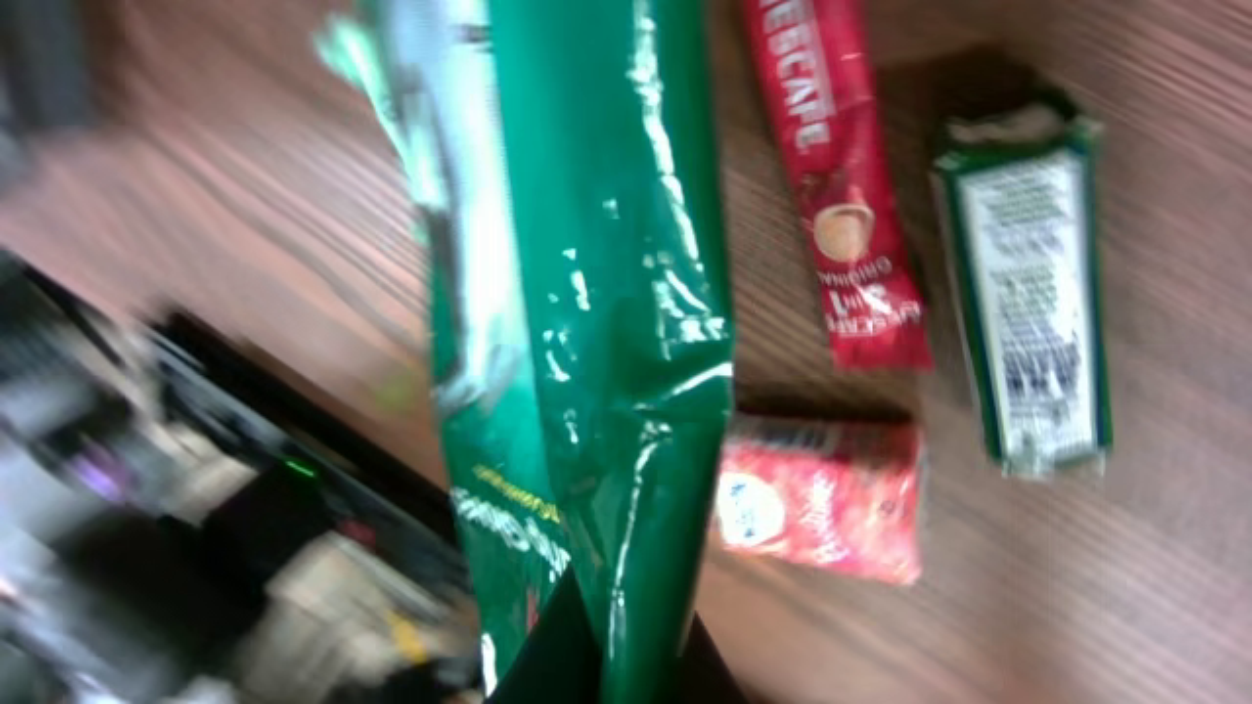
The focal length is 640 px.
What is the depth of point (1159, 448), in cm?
19.1
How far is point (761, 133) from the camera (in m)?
0.188
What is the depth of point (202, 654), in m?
0.272
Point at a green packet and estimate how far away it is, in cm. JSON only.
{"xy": [1014, 165], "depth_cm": 13.8}
